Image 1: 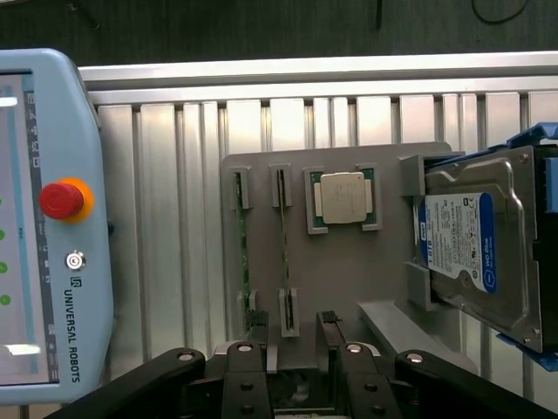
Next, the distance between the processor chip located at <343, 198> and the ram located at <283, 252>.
My estimate is 7 cm.

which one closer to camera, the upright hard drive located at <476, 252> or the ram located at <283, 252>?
Closer: the upright hard drive

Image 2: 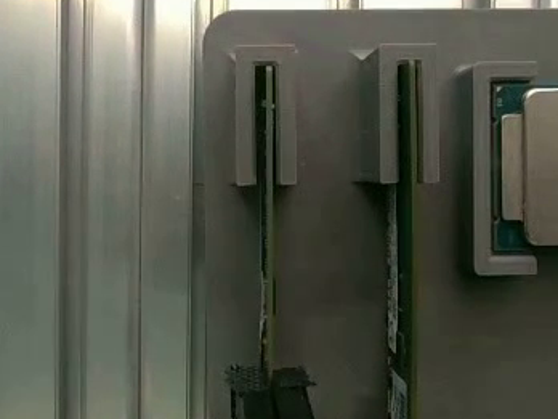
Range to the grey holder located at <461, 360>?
It's about 19 cm away.

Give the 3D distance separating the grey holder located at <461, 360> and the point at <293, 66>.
About 10 cm, straight-line.

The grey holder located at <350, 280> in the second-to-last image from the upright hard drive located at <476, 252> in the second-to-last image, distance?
I'd say 12 cm.

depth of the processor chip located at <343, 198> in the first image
Estimated at 30 cm.

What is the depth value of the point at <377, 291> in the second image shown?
Estimated at 19 cm.

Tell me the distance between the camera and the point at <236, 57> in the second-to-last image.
The point at <236, 57> in the second-to-last image sits about 116 cm away.

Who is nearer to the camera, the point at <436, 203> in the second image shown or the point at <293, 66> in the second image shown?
The point at <293, 66> in the second image shown sits closer.

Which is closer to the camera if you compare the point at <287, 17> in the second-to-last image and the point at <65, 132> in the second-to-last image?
Should be the point at <65, 132> in the second-to-last image.

